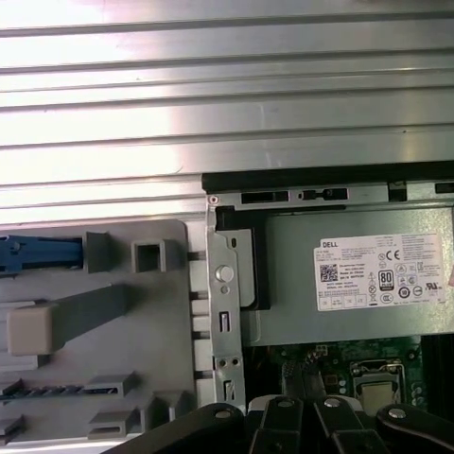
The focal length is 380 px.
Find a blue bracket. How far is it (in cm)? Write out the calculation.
Position in the image: (10, 254)
Edges: (29, 236), (29, 268)
Span in pixels = 268 - 236 = 32 px
Physical span ≈ 2.2 cm
Depth = focal length · physical span / span in pixels = 380 · 2.2 / 32 = 26.1 cm
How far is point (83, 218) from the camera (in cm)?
37.6
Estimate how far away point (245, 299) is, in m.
0.208
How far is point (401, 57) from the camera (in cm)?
38.7
